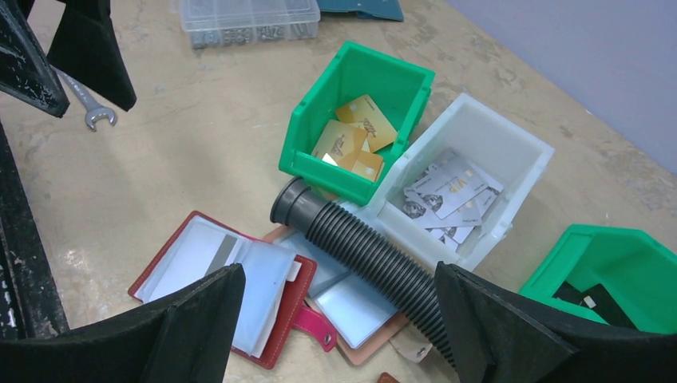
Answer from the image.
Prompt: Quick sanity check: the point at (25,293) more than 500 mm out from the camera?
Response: nope

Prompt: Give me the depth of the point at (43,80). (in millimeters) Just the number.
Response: 216

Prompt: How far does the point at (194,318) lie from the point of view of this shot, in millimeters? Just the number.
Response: 98

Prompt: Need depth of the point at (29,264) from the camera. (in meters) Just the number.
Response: 0.343

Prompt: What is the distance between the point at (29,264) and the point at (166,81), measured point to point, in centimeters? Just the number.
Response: 27.6

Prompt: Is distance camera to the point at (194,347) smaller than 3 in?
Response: nope

